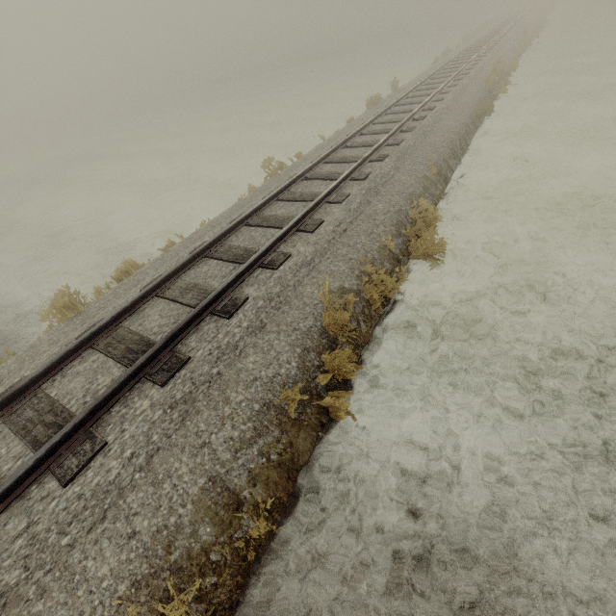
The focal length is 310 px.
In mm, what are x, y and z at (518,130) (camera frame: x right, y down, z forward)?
(8519, -7194, 12477)

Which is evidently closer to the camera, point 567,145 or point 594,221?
point 594,221

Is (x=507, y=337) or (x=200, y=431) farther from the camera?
(x=507, y=337)

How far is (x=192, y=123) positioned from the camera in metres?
30.7

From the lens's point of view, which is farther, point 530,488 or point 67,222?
point 67,222

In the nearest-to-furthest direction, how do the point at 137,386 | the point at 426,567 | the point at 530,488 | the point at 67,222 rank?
the point at 426,567 → the point at 530,488 → the point at 137,386 → the point at 67,222

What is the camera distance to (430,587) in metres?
2.88

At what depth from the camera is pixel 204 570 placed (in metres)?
2.96

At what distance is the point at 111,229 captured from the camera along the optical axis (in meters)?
12.3

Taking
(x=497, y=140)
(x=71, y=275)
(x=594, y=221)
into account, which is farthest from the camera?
(x=497, y=140)

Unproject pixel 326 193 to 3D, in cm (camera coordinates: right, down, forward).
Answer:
(47, -283, 765)

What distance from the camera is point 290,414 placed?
395 centimetres

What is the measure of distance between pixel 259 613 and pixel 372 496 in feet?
5.05

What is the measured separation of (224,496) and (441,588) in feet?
7.40

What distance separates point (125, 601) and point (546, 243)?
8802 mm

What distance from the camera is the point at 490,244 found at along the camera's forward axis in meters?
6.98

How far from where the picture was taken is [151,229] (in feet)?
37.8

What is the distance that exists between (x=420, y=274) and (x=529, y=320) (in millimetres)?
2111

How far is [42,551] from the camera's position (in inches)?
119
